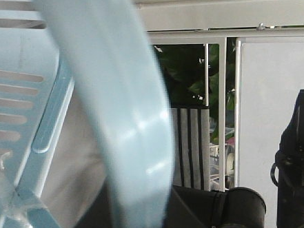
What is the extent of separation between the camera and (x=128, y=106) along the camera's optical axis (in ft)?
0.220

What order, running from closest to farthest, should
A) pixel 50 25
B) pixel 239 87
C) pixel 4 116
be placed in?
pixel 50 25 → pixel 4 116 → pixel 239 87

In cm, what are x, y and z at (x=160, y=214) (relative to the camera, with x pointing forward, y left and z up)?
(8.7, -0.2, -2.6)

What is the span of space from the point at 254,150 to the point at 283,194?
2.686 ft

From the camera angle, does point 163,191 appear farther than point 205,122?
No

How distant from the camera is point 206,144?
1252mm

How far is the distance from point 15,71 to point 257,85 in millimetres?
938

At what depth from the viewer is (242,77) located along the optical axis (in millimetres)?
1123

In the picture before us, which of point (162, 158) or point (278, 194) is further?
point (278, 194)

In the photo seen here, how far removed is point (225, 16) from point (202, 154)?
538mm

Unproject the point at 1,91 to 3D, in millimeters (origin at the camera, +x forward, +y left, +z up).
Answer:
(290, 130, 20)

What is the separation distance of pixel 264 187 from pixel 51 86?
3.579 ft

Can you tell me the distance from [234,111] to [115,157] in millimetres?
1156

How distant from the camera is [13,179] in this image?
22.7 cm

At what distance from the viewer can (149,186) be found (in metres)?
0.078

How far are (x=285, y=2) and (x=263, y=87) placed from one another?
0.365 metres

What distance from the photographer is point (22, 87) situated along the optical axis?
0.966ft

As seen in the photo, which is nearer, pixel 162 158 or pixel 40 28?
pixel 162 158

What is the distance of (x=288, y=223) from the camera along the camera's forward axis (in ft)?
1.338

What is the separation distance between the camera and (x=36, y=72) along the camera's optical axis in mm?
302

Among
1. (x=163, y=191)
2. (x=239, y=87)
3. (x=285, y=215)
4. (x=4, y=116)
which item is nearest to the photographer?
(x=163, y=191)

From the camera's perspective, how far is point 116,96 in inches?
2.59

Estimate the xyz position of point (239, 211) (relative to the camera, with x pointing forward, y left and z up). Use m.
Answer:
(0.473, -0.118, -0.132)
